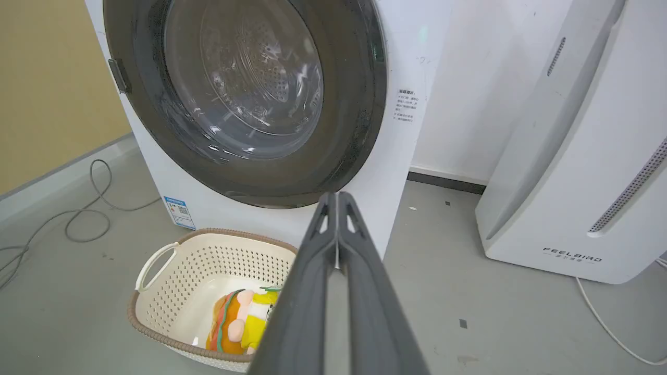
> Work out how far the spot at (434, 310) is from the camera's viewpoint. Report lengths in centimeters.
61.0
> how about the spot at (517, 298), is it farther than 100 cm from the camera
no
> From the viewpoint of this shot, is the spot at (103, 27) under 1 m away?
yes
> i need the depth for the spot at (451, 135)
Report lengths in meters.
0.896
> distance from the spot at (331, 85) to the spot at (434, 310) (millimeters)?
567
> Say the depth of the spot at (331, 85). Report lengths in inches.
14.3
